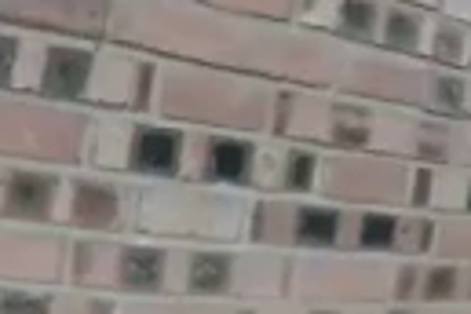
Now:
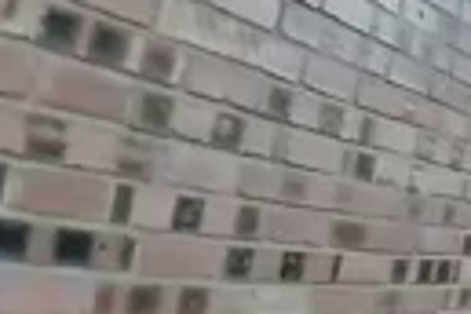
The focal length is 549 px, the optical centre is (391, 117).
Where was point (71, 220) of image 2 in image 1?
[376, 206]
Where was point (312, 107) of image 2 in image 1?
out of view
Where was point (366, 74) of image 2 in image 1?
out of view
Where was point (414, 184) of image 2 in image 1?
out of view
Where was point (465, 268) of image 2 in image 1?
out of view
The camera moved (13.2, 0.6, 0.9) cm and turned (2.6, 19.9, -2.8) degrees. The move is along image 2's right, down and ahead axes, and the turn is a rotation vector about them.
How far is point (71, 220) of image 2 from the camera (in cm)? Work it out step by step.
Match in image 1: (376, 206)
Lens distortion: too large to triangulate
Depth by eye: about 58.7 cm
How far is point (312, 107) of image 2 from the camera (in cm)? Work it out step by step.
Match in image 1: out of view, so can't triangulate
Depth by eye: about 85.6 cm
